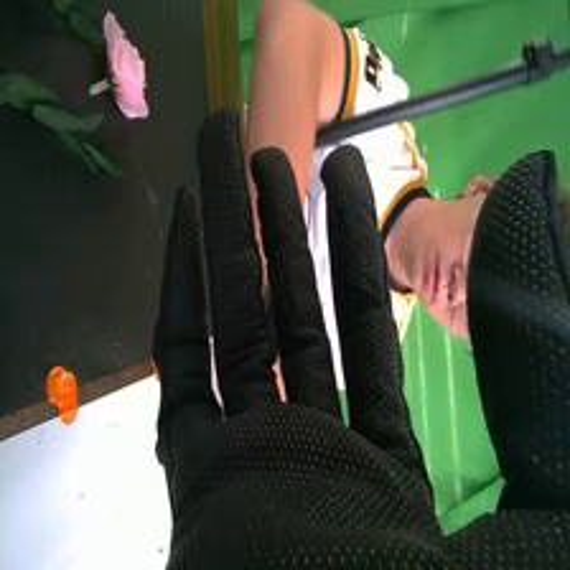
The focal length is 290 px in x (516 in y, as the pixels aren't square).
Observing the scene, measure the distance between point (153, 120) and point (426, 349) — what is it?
1006 millimetres

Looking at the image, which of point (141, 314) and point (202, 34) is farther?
point (202, 34)

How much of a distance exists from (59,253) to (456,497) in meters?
1.208

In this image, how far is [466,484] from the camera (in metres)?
1.013

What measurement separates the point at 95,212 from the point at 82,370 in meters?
0.059

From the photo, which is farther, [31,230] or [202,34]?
[202,34]

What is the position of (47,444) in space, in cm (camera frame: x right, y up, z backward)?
(-13.1, -4.9, -15.5)

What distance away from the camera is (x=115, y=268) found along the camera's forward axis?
0.203 metres

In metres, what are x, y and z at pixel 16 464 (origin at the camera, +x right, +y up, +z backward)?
(-0.134, -0.051, -0.142)

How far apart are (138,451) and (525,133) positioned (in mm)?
1141

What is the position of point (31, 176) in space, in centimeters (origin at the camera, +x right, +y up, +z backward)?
(-14.0, 3.3, -15.6)

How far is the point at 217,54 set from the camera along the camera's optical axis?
15.45 inches

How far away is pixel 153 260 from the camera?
0.241 m

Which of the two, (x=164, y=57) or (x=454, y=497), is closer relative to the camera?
(x=164, y=57)

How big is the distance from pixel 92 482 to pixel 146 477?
45mm

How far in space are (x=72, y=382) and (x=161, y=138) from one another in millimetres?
142

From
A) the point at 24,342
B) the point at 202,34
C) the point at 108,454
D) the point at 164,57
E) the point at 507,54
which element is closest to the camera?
the point at 24,342

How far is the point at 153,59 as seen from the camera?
262mm

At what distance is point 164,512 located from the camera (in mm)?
233

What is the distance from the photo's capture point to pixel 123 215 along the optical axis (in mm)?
214

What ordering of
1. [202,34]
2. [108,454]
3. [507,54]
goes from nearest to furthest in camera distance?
1. [108,454]
2. [202,34]
3. [507,54]

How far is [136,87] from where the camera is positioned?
203mm

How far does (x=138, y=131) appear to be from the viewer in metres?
0.235
